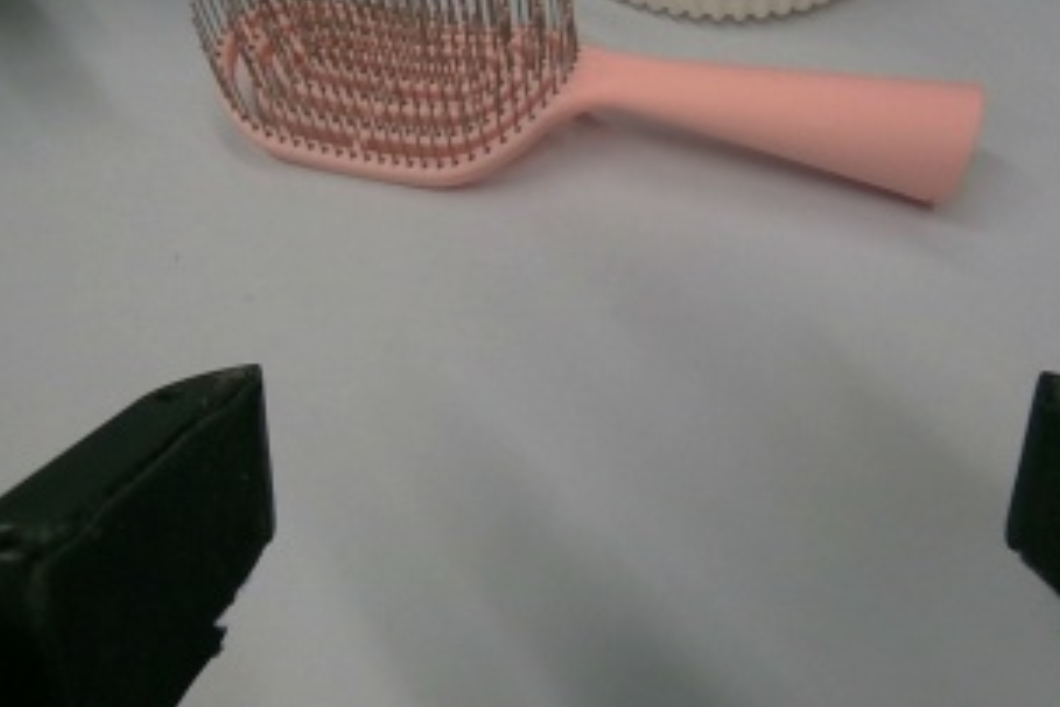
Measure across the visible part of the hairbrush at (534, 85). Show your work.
Real size ≈ 22.4 cm
Endpoints: (209, 53), (978, 129)
Apparent size = √((978 - 209)² + (129 - 53)²) = 773 px
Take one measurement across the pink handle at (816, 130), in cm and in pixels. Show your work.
Real size ≈ 8.5 cm
Endpoints: (636, 113), (973, 145)
Apparent size = √((973 - 636)² + (145 - 113)²) = 339 px
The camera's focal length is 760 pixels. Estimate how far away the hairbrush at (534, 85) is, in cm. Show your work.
Distance = focal length × real size / apparent size = 760 × 22.4 / 773 = 22.0 cm
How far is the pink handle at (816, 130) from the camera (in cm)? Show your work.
Distance = focal length × real size / apparent size = 760 × 8.5 / 339 = 19.1 cm
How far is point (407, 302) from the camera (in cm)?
20.0
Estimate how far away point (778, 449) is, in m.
0.167
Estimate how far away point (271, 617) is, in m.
0.156
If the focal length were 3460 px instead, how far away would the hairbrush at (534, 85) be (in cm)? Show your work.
Distance = focal length × real size / apparent size = 3460 × 22.4 / 773 = 100.3 cm
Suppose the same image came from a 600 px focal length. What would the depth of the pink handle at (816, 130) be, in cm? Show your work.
Distance = focal length × real size / apparent size = 600 × 8.5 / 339 = 15.0 cm
